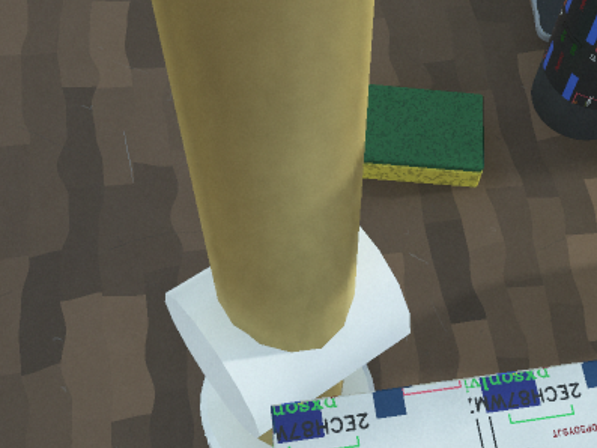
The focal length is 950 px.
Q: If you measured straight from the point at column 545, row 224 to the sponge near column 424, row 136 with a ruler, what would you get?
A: Roughly 10.8 centimetres
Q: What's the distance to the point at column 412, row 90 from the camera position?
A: Roughly 68.8 centimetres
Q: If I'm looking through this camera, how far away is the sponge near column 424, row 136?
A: Roughly 67.0 centimetres
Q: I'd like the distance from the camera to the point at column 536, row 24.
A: Roughly 75.0 centimetres
